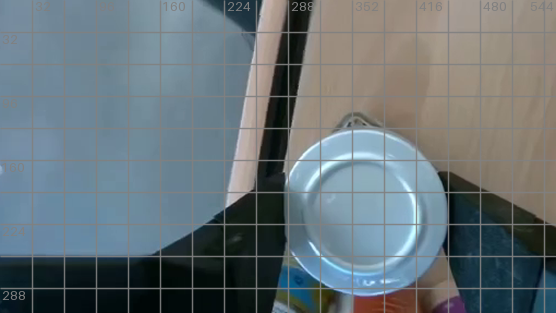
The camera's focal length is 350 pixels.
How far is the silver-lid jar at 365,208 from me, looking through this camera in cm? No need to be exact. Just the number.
9
